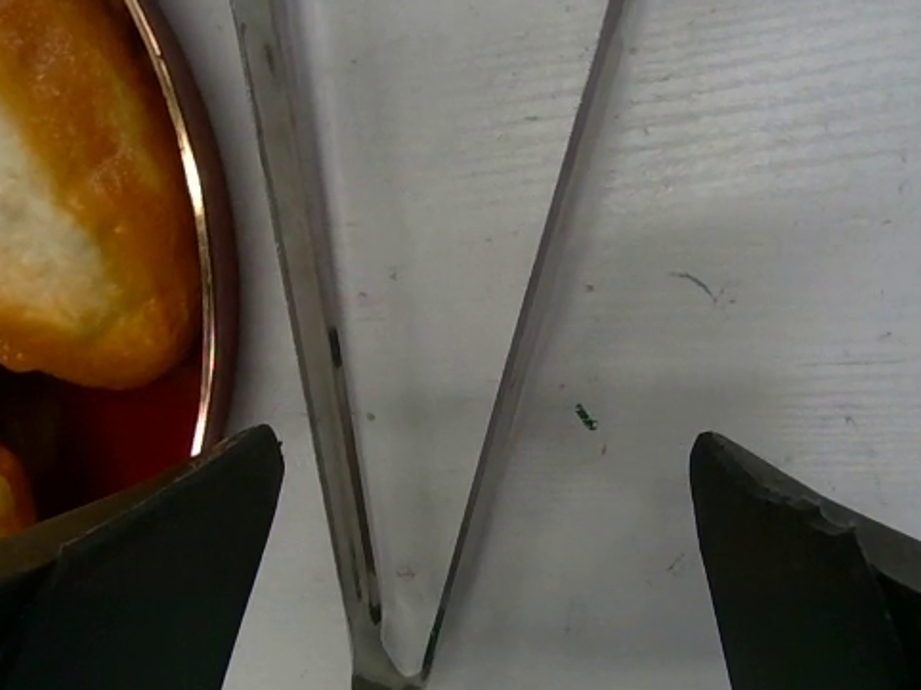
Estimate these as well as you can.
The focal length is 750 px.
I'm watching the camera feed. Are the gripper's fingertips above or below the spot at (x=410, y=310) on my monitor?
Below
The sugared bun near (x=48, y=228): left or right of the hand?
Left
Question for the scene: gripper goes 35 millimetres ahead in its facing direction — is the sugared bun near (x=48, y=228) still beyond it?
Yep
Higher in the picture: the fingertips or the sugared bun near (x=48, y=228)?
The sugared bun near (x=48, y=228)
